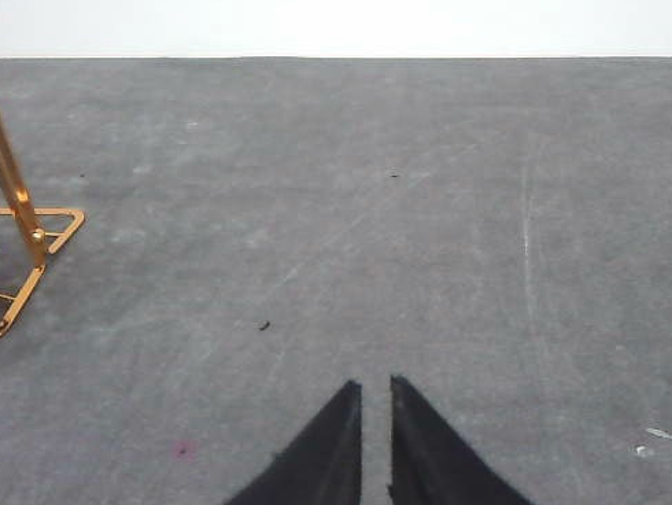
> What is the range offset of pixel (482, 0) behind pixel (273, 154)?
16.3 cm
> Which is closer: pixel (667, 201), pixel (320, 78)?
pixel (667, 201)
> What is the Euclidean distance between pixel (589, 387) and pixel (273, 154)?
30.3 cm
> At what distance from the camera does pixel (589, 387) appear?
27.3 cm
> Of pixel (569, 489) and pixel (632, 172), which lies nearer to the camera?
pixel (569, 489)
